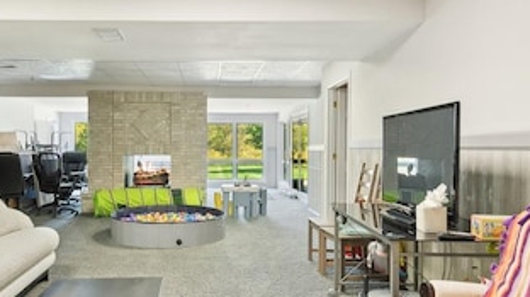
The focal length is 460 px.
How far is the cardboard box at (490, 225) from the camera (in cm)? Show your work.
Edges: (470, 216), (509, 217)
Actual size ≈ 21.1 cm
Apparent size = √((509 − 470)² + (217 − 216)²) = 39 px
Distance = focal length × actual size ÷ apparent size = 460 × 21.1 ÷ 39 = 248.9 cm
